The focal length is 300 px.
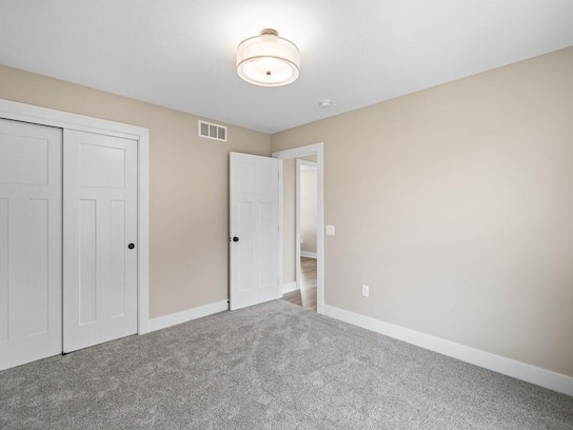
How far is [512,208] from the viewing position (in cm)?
236

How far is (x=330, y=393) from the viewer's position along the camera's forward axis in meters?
2.12

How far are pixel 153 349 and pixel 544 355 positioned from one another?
324 centimetres

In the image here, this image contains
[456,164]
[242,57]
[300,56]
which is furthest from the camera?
[456,164]

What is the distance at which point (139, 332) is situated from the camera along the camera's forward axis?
3.12 m

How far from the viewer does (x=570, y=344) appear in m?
2.13

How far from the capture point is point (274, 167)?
14.1 feet

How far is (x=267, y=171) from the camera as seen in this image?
4217mm

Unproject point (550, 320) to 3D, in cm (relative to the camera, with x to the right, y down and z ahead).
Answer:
(196, 78, 221)

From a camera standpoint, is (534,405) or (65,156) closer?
(534,405)

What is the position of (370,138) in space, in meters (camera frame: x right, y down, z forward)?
(0.93, -0.84, 3.28)

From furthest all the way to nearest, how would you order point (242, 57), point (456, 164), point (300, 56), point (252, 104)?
1. point (252, 104)
2. point (456, 164)
3. point (300, 56)
4. point (242, 57)

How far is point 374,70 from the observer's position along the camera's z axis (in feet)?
8.10

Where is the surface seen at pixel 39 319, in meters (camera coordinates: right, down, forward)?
(-2.14, 0.91, 2.58)

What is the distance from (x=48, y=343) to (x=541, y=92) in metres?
4.52

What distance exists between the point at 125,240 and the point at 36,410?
1511 millimetres

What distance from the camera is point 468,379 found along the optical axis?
7.54 feet

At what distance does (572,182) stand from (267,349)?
274 cm

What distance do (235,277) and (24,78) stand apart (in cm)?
285

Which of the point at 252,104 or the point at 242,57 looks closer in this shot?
the point at 242,57

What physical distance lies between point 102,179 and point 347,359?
2856 millimetres

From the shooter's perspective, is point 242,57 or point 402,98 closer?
point 242,57

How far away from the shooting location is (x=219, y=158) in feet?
12.6
